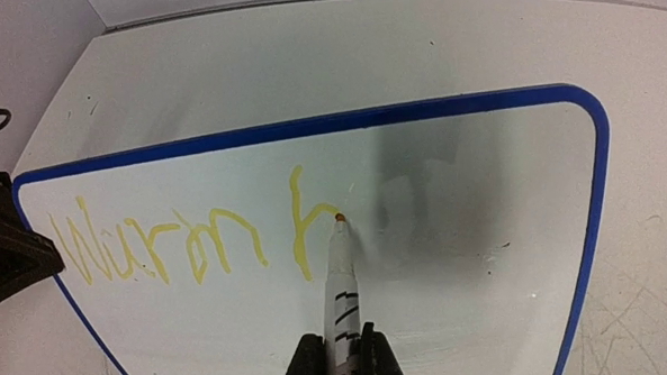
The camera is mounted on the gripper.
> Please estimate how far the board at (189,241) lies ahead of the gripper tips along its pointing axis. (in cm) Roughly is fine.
7cm.
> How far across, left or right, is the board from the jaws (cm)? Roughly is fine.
Left by 7cm.
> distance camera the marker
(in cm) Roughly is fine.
9cm.
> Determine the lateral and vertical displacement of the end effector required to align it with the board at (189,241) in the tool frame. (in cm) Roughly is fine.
Left by 7cm, down by 2cm.
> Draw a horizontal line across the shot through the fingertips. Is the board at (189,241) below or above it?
Above.
